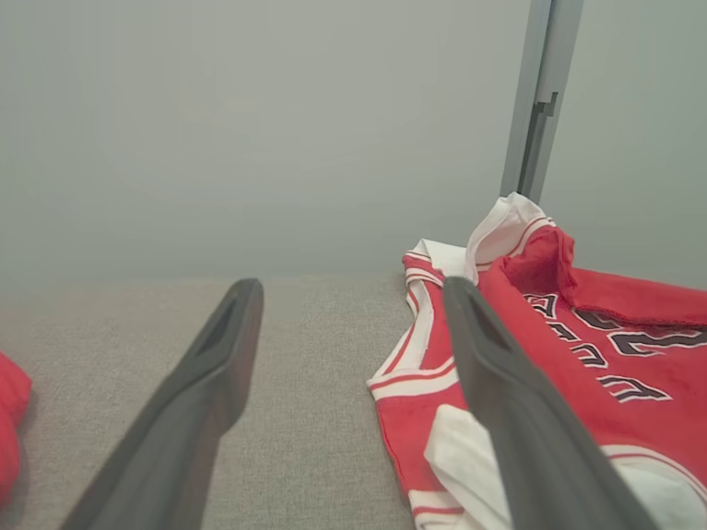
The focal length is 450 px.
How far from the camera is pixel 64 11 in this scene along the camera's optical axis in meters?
0.532

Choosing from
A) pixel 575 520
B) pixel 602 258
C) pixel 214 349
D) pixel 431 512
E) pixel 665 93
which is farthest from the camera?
pixel 602 258

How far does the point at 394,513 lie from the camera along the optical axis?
20.9 cm

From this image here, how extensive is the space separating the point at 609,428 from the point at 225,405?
20.7 centimetres

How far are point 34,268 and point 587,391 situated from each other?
74.6cm

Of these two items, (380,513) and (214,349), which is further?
(380,513)

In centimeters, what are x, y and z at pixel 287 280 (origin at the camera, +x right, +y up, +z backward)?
(-6.2, -1.4, -42.9)

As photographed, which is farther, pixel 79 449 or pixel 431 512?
pixel 79 449

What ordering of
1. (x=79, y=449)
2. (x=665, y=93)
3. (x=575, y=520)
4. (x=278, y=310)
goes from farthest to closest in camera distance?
(x=665, y=93) → (x=278, y=310) → (x=79, y=449) → (x=575, y=520)

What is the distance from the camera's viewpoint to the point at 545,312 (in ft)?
1.155

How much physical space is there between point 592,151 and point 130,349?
0.685 metres

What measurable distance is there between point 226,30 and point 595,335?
0.536m

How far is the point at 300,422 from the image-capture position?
257 millimetres

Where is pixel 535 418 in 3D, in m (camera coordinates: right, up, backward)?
(0.027, -0.023, -0.068)

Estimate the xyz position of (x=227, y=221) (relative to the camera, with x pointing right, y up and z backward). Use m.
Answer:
(-0.186, 0.065, -0.676)

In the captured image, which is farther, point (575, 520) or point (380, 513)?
point (380, 513)

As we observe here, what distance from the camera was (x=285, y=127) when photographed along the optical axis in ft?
2.047

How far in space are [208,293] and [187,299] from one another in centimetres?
1.9

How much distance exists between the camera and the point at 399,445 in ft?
0.763

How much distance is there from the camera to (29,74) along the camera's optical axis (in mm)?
559

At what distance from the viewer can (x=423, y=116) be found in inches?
25.11

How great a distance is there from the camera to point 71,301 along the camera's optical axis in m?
0.390

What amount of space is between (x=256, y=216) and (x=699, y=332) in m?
0.546
